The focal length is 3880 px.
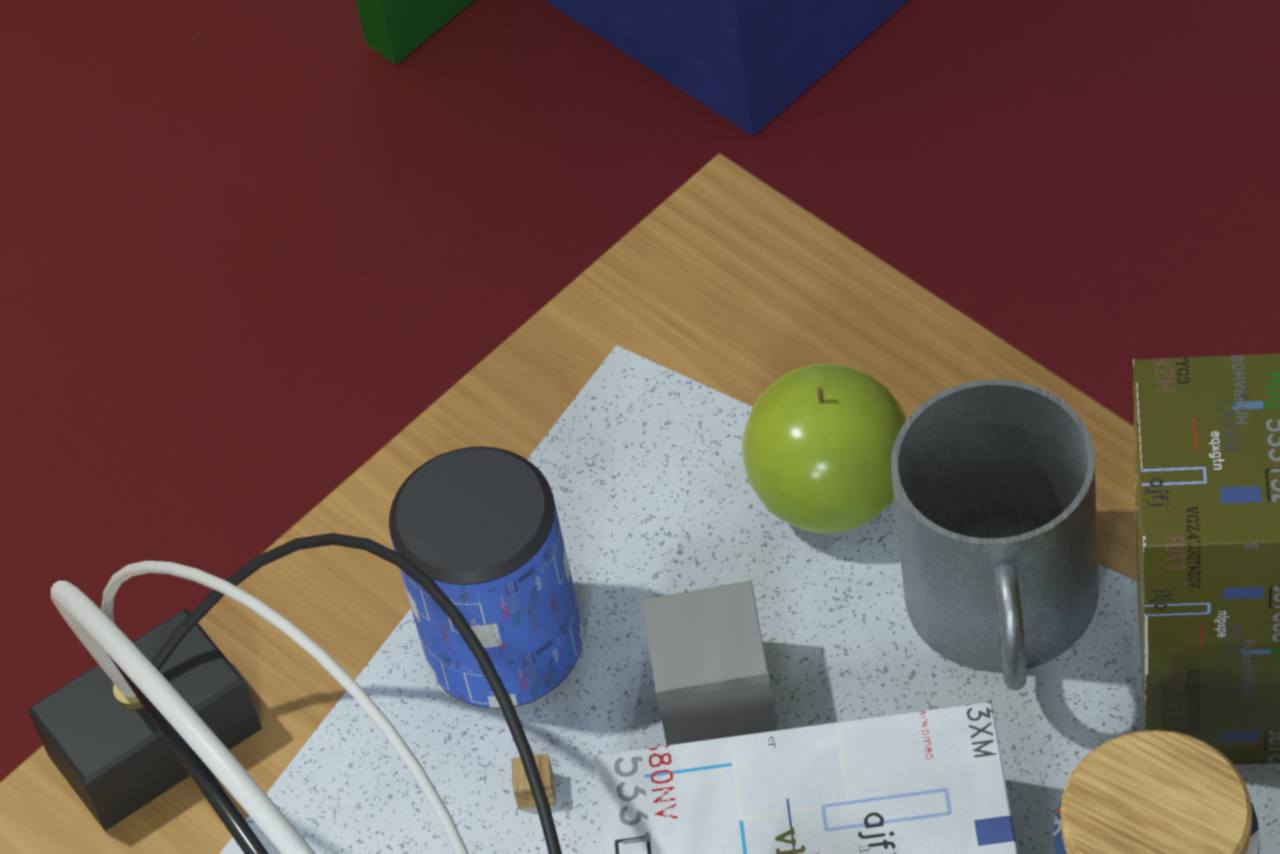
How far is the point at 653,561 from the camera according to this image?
1.813m

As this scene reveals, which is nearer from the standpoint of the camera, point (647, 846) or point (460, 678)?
point (647, 846)

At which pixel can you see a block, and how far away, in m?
[522,784], 1.729 m

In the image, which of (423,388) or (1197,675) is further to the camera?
(423,388)

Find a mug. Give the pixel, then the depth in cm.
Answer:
(991, 490), 178.9 cm

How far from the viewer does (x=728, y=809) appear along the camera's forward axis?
1.654 m

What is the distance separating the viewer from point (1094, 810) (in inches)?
61.58

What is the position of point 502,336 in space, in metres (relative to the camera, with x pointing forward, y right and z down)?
(2.802, -0.099, -0.065)

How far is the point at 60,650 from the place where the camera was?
268.1 centimetres

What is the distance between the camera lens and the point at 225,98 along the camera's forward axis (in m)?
2.970

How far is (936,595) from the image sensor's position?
172.4 centimetres

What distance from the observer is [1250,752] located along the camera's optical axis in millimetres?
1704

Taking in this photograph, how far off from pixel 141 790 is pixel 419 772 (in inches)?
12.62

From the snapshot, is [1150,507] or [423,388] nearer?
[1150,507]

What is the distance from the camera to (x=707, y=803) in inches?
65.23

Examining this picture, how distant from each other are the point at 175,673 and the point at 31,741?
3.005 ft

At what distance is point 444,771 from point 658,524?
0.531 ft

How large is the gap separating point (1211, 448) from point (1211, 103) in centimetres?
129.1

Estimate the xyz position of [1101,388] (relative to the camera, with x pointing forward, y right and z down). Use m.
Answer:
(2.714, 0.323, -0.027)
